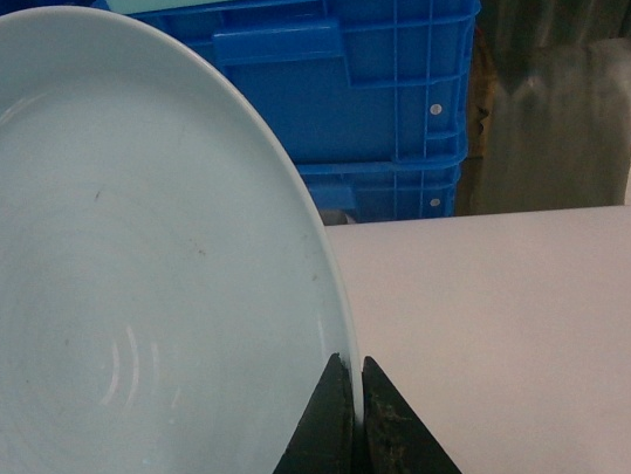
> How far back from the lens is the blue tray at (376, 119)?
Approx. 43.7 cm
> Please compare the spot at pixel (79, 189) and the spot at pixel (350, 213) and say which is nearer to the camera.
The spot at pixel (79, 189)
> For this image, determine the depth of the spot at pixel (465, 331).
Approx. 38.1 cm
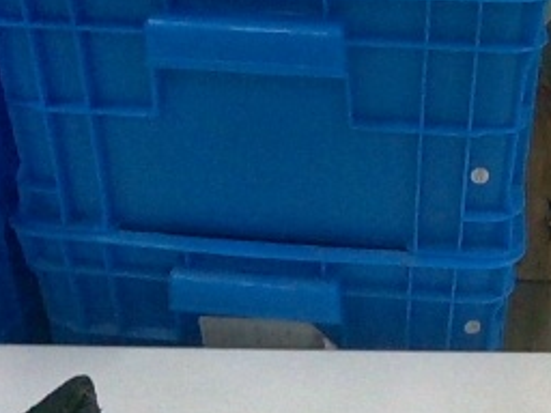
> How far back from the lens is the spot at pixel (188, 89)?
Approx. 48.2 cm
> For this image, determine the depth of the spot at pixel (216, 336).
Approx. 56.6 cm
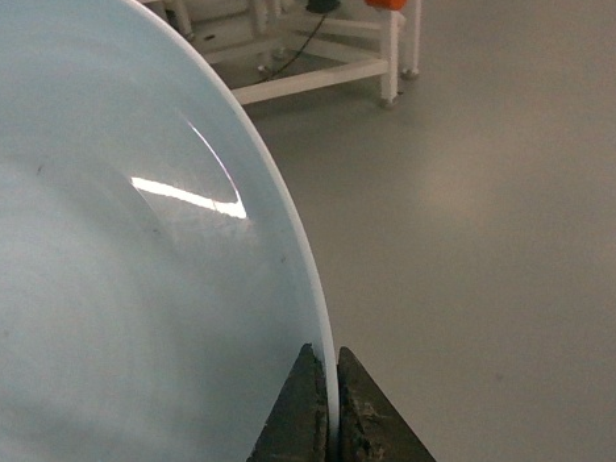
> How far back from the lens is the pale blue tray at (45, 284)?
Approx. 12.7 cm
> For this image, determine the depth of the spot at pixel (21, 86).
Approx. 12.3 cm
